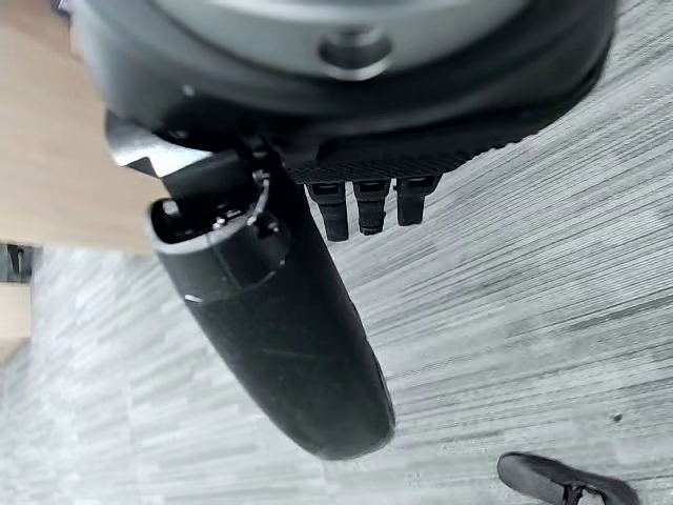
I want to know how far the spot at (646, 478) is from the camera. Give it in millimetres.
455mm

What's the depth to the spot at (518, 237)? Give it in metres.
0.577m

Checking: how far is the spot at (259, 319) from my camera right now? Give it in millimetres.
62mm

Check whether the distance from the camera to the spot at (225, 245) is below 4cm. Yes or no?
no

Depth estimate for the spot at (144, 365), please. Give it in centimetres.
125.9cm

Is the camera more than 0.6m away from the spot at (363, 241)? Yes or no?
yes

